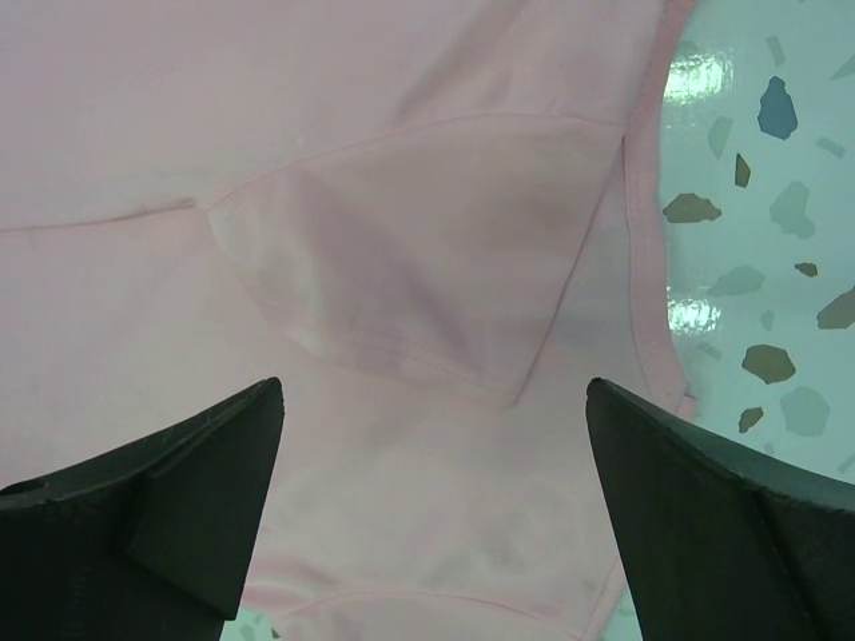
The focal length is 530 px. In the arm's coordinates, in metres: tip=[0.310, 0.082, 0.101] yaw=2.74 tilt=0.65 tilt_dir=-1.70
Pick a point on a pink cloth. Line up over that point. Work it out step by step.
Pink cloth: pixel (384, 180)
Going straight down, the gripper lands at: (476, 318)
Gap right in the image ≈ -0.041 m
Gap up in the image ≈ 0.060 m
Image right, in the arm's axes = (cos(yaw), sin(yaw)) = (cos(2.74), sin(2.74)) = (-0.920, 0.391)
Image up, in the arm's axes = (-sin(yaw), cos(yaw)) = (-0.391, -0.920)
Move = gap right × image right + gap up × image up = -0.041 × (-0.920, 0.391) + 0.060 × (-0.391, -0.920) = (0.014, -0.071) m
Target = tip + move = (0.310, 0.082) + (0.014, -0.071) = (0.324, 0.011) m
Distance to move = √(0.014² + (-0.071)²) = 0.072 m
Lined up already (within 0.02 m)? 0.072 ≥ 0.02, so no
